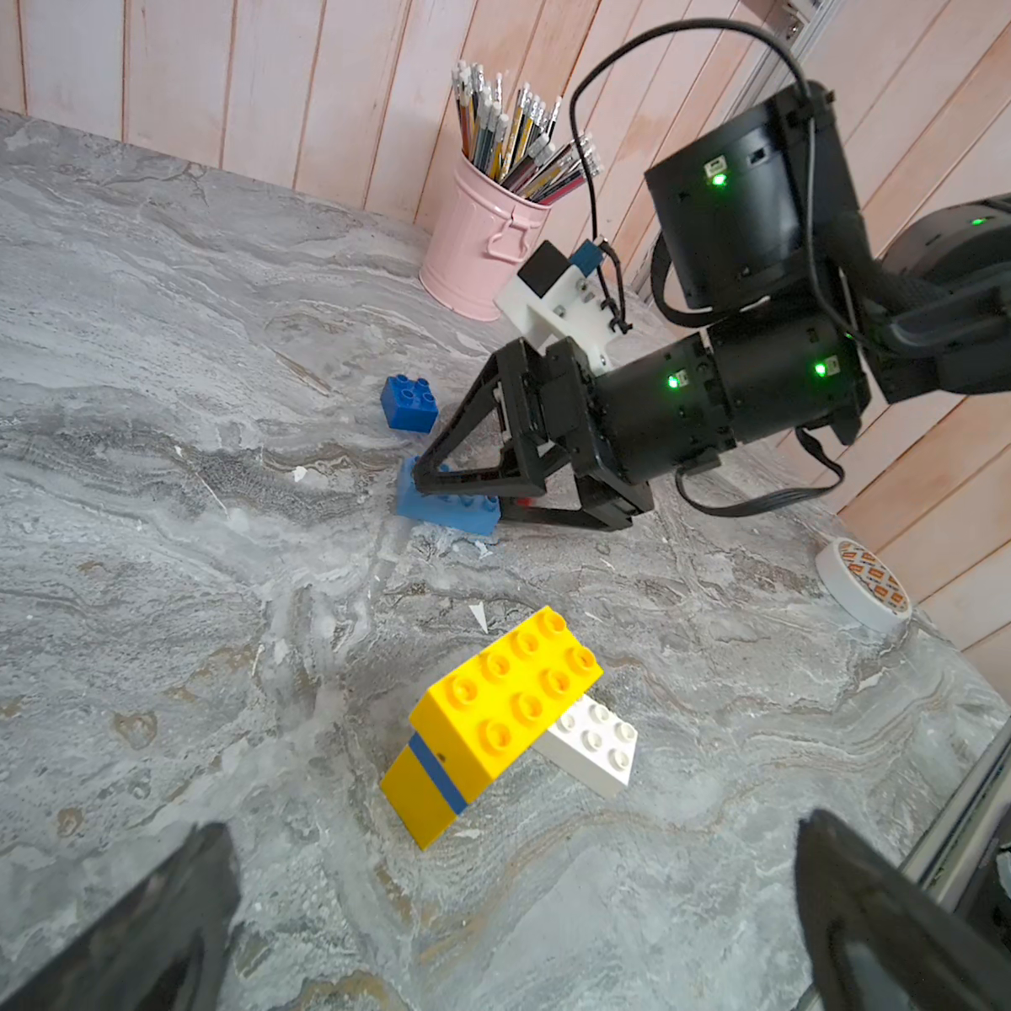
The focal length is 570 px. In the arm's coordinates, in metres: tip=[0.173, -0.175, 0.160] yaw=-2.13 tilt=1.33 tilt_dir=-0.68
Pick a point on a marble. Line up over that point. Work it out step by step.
Marble: at (305, 708)
Going straight down, the gripper lands at: (324, 1008)
Offset right in the image ≈ -0.031 m
Offset up in the image ≈ 0.094 m
Image right, in the arm's axes = (cos(yaw), sin(yaw)) = (cos(-2.13), sin(-2.13)) = (-0.531, -0.848)
Image up, in the arm's axes = (-sin(yaw), cos(yaw)) = (0.848, -0.531)
Move = offset right × image right + offset up × image up = -0.031 × (-0.531, -0.848) + 0.094 × (0.848, -0.531) = (0.096, -0.024) m
New position = tip + move = (0.173, -0.175) + (0.096, -0.024) = (0.269, -0.199) m
Length of the move = √(0.096² + (-0.024)²) = 0.099 m
Lined up before moving (within 0.02 m)? 0.099 ≥ 0.02, so no
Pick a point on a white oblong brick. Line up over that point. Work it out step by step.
White oblong brick: at (596, 744)
Going straight down, the gripper lands at: (324, 1008)
Offset right in the image ≈ 0.102 m
Offset up in the image ≈ 0.098 m
Image right, in the arm's axes = (cos(yaw), sin(yaw)) = (cos(-2.13), sin(-2.13)) = (-0.531, -0.848)
Image up, in the arm's axes = (-sin(yaw), cos(yaw)) = (0.848, -0.531)
Move = offset right × image right + offset up × image up = 0.102 × (-0.531, -0.848) + 0.098 × (0.848, -0.531) = (0.029, -0.139) m
New position = tip + move = (0.173, -0.175) + (0.029, -0.139) = (0.202, -0.314) m
Length of the move = √(0.029² + (-0.139)²) = 0.142 m
Lined up before moving (within 0.02 m)? 0.142 ≥ 0.02, so no
